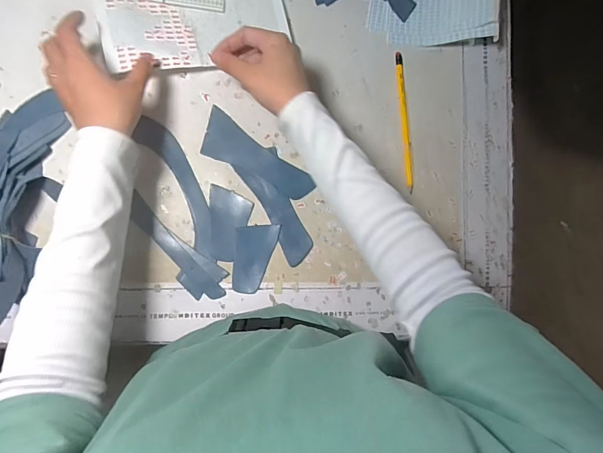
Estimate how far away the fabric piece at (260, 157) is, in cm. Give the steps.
Opposite edges: (209, 119), (311, 192)
True span parallel to the image plane: about 15.1 cm
Span in the image = sqrt((311 - 209)^2 + (192 - 119)^2) = 125 px
Focal length: about 390 px
Depth = focal length * true span / span in the image = 390 * 15.1 / 125 = 47.1 cm
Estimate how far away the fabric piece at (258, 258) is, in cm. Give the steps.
Opposite edges: (258, 225), (252, 293)
True span parallel to the image plane: about 8.1 cm
Span in the image = sqrt((258 - 252)^2 + (293 - 225)^2) = 68 px
Depth = focal length * true span / span in the image = 390 * 8.1 / 68 = 46.5 cm
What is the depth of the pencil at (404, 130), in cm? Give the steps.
Opposite edges: (398, 52), (410, 192)
True span parallel to the image plane: about 18.0 cm
Span in the image = sqrt((410 - 398)^2 + (192 - 52)^2) = 141 px
Depth = focal length * true span / span in the image = 390 * 18.0 / 141 = 49.8 cm
